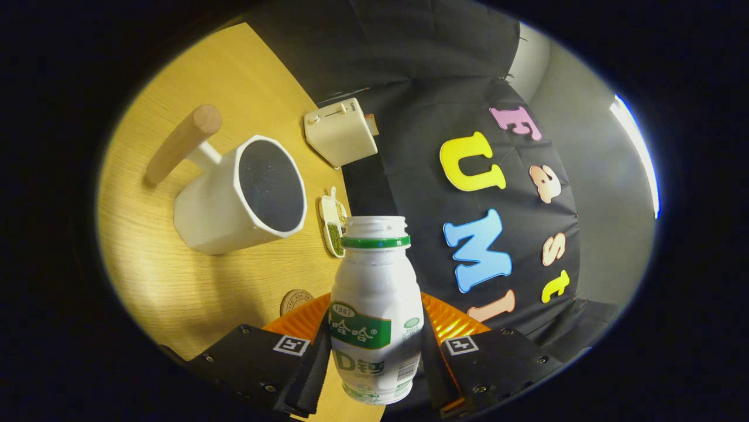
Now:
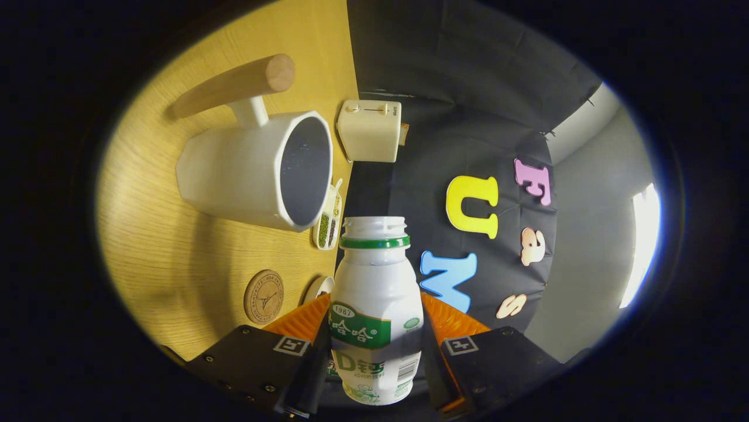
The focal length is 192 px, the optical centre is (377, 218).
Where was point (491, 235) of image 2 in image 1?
[501, 185]
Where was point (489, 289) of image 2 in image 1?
[524, 238]
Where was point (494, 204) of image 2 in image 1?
[490, 155]
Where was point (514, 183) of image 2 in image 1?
[499, 129]
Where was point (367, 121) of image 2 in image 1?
[332, 125]
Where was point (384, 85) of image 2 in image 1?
[337, 88]
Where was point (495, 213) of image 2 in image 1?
[495, 163]
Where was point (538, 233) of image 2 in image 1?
[545, 168]
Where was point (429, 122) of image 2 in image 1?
[395, 104]
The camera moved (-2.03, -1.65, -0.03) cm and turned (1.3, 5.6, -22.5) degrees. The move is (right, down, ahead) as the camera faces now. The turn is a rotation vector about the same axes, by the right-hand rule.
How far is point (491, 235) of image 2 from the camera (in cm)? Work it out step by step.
Match in image 1: (501, 185)
Lens distortion: too large to triangulate
Depth by eye ≈ 71.4 cm
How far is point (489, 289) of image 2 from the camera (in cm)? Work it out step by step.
Match in image 1: (524, 238)
Lens distortion: too large to triangulate
Depth by eye ≈ 68.6 cm
